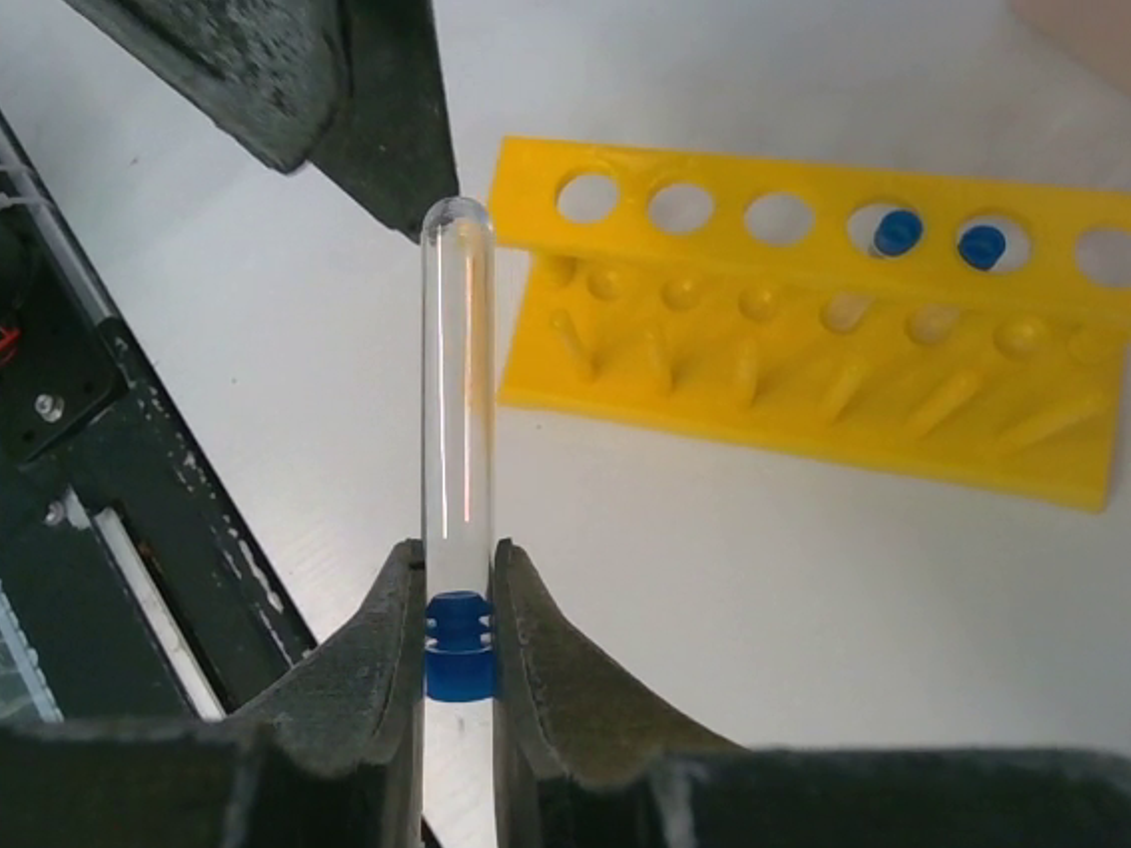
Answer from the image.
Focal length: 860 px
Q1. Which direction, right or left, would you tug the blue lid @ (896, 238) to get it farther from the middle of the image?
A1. right

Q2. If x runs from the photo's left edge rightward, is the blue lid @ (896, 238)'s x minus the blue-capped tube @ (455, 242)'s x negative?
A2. no

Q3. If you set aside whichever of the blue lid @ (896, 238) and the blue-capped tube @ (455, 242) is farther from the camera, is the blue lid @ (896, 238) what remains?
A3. no

